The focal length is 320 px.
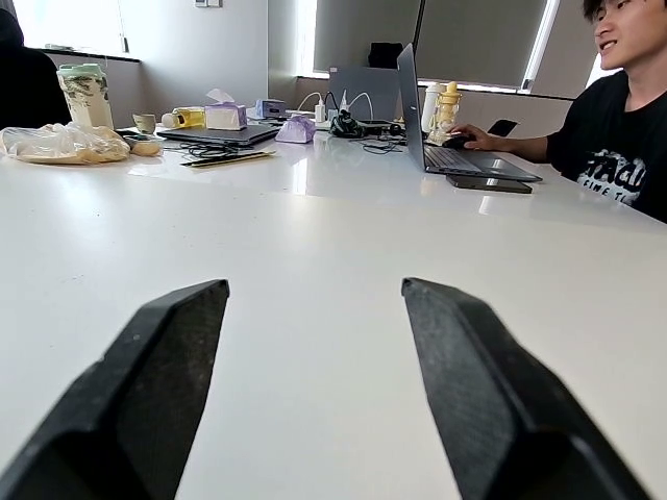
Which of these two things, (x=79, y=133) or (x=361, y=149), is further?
(x=361, y=149)

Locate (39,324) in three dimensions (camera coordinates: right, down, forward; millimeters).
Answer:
(-181, 36, 198)

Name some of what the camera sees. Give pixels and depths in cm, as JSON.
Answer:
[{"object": "open laptop", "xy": [413, 109], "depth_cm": 71.0}]

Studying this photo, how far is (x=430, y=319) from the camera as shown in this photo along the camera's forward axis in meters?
0.083

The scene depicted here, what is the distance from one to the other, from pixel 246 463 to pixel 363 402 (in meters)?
0.062

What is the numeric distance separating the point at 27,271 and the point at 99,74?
1.917ft

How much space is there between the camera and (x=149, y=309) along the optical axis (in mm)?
71

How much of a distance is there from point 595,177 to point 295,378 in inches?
34.86

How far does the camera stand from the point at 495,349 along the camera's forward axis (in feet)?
0.197

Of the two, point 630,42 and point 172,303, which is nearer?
point 172,303

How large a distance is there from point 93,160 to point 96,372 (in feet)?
2.053

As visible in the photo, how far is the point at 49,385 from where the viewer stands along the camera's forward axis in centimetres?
16.1

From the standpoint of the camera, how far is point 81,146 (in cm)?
53.0

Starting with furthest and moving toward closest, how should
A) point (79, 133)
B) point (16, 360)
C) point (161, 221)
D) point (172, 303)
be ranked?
1. point (79, 133)
2. point (161, 221)
3. point (16, 360)
4. point (172, 303)

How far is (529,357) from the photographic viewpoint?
5.9 centimetres

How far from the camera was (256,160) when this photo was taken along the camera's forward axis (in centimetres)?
65.3

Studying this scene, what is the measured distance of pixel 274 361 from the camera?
186 millimetres

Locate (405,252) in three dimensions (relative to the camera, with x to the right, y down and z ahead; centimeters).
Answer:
(7.9, -1.5, 31.8)
